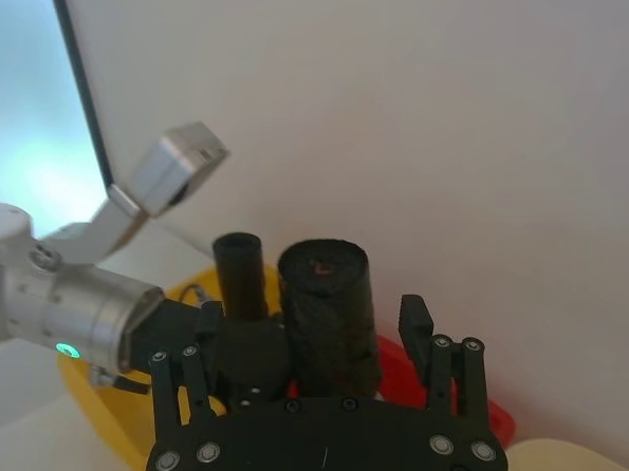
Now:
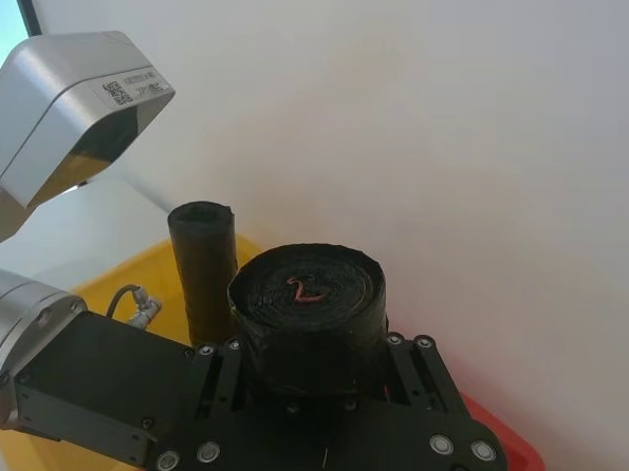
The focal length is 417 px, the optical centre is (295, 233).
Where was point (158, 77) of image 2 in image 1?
[222, 145]
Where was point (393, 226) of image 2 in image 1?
[386, 245]
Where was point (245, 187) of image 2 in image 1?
[268, 225]
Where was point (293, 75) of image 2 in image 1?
[302, 135]
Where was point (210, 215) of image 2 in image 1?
[244, 242]
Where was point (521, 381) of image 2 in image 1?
[496, 362]
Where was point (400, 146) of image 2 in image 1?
[384, 182]
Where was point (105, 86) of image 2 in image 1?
[199, 151]
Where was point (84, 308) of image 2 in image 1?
[163, 297]
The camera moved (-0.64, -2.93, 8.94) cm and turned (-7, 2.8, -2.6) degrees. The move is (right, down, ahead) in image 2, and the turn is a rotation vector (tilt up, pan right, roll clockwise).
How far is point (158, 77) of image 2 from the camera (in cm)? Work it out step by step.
Match in image 1: (222, 145)
Lens distortion: small
Corrected for the turn = (222, 145) rotated by (7, -2.8, 2.6) degrees = (203, 85)
Shift in x = 203 - 158 = 45 px
Pixels from centre = 203 - 295 = -92 px
Depth = (focal length · move right - pixels from centre · move ahead) / shift = (417 · (-0.64) - (-92) · 8.94) / 45 = (-266.88 - (-822.48)) / 45 = 555.6 / 45 = 12.3 cm
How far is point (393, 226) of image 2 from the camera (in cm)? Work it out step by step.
Match in image 1: (386, 245)
Lens distortion: small
Corrected for the turn = (386, 245) rotated by (7, -2.8, 2.6) degrees = (366, 198)
Shift in y = 198 - 226 = -28 px
Pixels from centre = 198 - 233 = -35 px
Depth = (focal length · move down - pixels from centre · move ahead) / shift = (417 · (-2.93) - (-35) · 8.94) / (-28) = (-1221.81 - (-312.9)) / (-28) = -908.91 / (-28) = 32.5 cm
